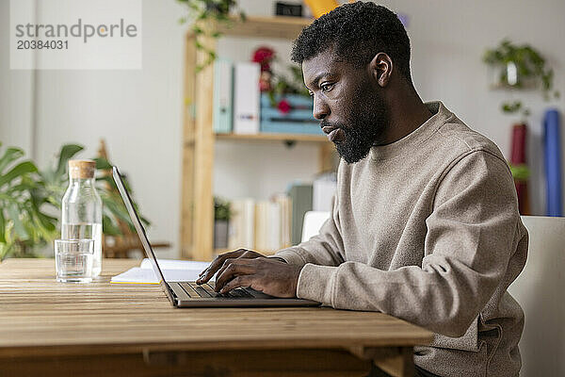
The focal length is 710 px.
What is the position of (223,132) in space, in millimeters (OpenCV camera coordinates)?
(-258, -245, 3113)

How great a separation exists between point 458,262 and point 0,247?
66.3 inches

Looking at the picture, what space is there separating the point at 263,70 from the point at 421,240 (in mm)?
2188

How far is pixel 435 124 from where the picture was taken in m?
1.30

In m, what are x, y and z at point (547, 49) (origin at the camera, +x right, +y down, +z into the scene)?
(1.49, -0.78, 4.00)

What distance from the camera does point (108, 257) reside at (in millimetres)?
3217

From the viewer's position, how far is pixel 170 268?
5.32ft

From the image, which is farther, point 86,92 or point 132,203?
point 86,92

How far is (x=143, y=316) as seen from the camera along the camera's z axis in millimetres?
927

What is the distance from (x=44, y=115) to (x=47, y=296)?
8.31 feet

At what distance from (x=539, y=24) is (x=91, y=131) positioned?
2.52 m

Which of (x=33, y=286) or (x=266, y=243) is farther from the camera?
(x=266, y=243)

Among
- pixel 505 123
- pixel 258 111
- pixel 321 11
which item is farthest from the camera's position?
pixel 505 123

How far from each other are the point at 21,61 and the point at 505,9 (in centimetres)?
259

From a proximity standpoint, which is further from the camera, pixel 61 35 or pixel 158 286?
pixel 61 35

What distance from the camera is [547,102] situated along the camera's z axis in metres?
3.99

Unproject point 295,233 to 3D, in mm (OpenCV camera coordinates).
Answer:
(56, 199, 3158)

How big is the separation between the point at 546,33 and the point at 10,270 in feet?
11.1

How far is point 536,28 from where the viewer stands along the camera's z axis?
3996 millimetres

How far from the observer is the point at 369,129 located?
132cm

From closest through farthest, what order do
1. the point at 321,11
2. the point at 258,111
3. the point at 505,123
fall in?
the point at 321,11, the point at 258,111, the point at 505,123

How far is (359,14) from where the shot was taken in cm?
131

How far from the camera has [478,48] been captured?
155 inches
